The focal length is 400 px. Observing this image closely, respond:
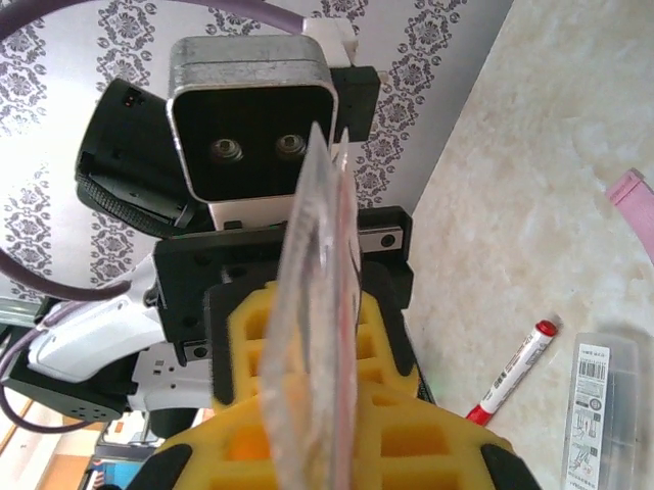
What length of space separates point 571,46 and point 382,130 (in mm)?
297

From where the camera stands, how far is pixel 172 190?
0.646 ft

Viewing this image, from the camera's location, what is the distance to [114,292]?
30.4 cm

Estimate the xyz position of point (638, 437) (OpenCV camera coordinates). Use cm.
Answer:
(20.0, 12.1, 25.6)

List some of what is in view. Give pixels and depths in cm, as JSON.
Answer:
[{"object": "marker", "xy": [516, 373], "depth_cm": 35.5}, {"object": "box", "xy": [593, 408], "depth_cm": 27.1}]

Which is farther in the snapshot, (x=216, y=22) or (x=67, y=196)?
(x=67, y=196)

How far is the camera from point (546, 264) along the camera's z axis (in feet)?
1.19

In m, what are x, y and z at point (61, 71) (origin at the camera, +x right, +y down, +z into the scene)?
(-0.364, -0.244, 0.546)

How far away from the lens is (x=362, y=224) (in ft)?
0.53

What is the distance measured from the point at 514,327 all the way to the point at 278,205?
32.7 cm

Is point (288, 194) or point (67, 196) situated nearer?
point (288, 194)

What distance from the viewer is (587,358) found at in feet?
0.93

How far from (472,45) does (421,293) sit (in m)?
0.37

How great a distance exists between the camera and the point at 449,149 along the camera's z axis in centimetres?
59.0

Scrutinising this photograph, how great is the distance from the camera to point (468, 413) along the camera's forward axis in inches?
15.84

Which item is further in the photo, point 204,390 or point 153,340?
point 204,390

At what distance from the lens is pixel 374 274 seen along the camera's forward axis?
0.433 ft

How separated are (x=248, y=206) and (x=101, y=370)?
1.166ft
